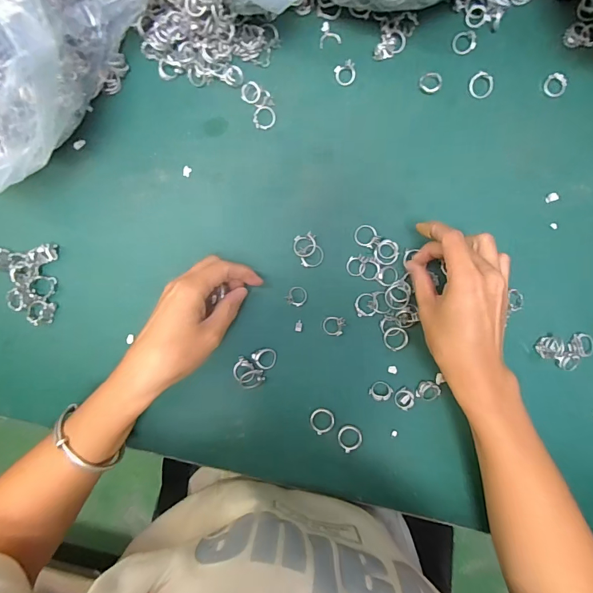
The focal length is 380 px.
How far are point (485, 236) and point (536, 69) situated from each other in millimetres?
198

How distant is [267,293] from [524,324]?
246 millimetres

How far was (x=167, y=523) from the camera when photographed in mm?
365

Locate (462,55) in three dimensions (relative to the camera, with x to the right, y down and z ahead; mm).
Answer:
(159, -231, 362)

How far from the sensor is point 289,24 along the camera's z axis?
0.360 m

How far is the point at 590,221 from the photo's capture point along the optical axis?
359 millimetres

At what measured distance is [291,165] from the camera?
358 mm

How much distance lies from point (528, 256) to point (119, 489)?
1.167 m

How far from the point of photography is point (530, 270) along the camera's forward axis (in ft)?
1.198

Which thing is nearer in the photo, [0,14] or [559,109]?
[0,14]

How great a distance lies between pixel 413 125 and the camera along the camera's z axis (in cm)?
36.4

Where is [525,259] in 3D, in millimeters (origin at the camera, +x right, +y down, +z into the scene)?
(221, -36, 365)

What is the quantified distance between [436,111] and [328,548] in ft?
1.244

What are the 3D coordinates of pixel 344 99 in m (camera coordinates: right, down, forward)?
(0.046, -0.188, 0.361)

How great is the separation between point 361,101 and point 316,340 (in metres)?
0.231

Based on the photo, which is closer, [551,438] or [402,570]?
[402,570]

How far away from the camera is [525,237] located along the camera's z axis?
36.5cm

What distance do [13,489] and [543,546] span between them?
0.386 m

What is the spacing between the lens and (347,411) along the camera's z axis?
1.154 ft

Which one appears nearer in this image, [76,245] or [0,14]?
[0,14]

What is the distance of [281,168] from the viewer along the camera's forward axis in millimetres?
357
